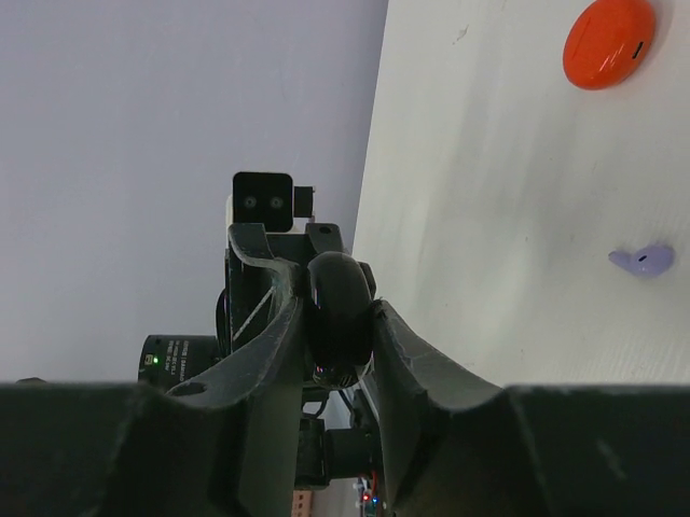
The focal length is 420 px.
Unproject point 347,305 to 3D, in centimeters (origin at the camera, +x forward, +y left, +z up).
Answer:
(13.4, -0.1, -1.4)

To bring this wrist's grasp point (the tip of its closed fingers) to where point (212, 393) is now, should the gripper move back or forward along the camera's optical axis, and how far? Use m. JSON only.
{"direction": "back", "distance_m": 0.080}

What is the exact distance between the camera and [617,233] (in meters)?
0.23

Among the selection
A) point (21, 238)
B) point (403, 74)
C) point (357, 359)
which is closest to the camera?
point (357, 359)

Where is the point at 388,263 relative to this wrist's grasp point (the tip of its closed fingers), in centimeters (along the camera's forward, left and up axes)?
(42.0, -6.1, 1.2)

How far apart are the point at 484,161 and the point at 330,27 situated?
1.452 ft

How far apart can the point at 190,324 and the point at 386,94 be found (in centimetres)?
53.1

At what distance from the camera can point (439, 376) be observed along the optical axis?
0.267 feet

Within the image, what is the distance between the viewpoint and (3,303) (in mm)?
697

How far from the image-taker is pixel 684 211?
0.20 meters

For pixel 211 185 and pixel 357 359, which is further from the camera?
pixel 211 185

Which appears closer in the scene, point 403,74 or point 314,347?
point 314,347

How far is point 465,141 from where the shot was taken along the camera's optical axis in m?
0.40

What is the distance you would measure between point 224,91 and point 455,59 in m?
0.39

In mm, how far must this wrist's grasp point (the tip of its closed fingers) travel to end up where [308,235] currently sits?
111

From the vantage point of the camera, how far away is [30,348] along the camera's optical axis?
732mm

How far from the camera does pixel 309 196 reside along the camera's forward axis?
0.992 feet

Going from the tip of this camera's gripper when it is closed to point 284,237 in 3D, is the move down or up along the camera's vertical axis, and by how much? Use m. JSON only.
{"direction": "up", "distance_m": 0.031}

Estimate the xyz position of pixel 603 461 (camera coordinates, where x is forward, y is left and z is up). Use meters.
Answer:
(0.031, -0.019, -0.015)

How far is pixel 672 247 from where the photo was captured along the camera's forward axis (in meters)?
0.20

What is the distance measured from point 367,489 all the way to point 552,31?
56.0 cm

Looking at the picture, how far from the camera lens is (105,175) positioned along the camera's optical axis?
0.67 metres

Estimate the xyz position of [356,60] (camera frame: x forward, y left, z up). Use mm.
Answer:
(692, -19, 329)

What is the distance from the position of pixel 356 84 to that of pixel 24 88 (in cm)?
49.7

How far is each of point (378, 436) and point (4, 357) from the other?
0.67 m

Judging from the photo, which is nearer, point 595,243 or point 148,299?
point 595,243

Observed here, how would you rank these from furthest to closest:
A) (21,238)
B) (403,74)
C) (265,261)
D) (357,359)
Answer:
(21,238)
(403,74)
(265,261)
(357,359)
